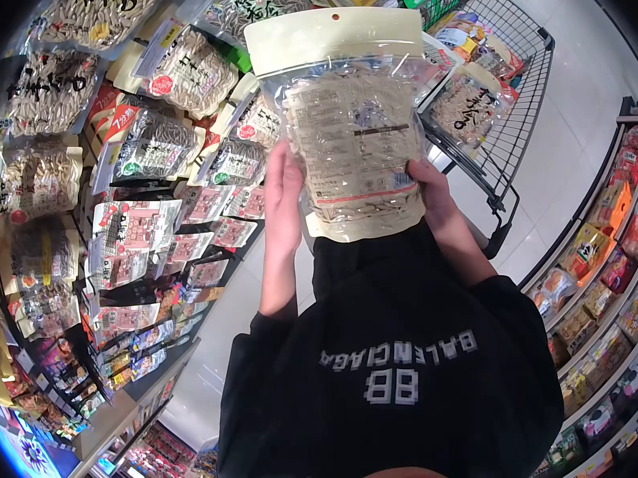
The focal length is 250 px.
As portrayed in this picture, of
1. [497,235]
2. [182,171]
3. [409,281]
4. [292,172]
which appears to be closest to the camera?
[292,172]

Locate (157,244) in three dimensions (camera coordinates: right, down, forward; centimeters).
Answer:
(-46.2, 1.2, 59.0)

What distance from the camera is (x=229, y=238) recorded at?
113.6cm

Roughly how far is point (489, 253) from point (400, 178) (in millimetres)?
296

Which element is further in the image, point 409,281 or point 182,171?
point 182,171

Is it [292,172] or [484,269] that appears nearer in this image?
[292,172]

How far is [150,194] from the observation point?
53.1 cm

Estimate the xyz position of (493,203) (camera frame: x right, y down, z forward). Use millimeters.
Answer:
(367, -79, 418)

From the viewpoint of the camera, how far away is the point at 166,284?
1.009 m

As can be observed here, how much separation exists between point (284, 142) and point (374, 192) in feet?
0.403

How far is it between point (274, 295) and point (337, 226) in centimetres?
13.5

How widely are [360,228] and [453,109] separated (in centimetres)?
51.8

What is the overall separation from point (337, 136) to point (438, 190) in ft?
0.478

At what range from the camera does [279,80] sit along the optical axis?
225 millimetres

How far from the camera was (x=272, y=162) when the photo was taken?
0.283 meters

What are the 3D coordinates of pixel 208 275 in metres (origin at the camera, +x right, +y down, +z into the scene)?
(-0.675, 0.217, 1.387)

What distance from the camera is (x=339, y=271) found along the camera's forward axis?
48.1cm

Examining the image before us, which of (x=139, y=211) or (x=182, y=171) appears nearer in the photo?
(x=139, y=211)

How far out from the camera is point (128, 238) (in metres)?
0.499

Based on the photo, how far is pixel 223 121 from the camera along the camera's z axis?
22.12 inches

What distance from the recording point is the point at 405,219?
305 mm

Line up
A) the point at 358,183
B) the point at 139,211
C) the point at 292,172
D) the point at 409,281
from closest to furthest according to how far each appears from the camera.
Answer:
the point at 292,172 < the point at 358,183 < the point at 409,281 < the point at 139,211

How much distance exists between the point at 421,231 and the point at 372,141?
0.734 ft
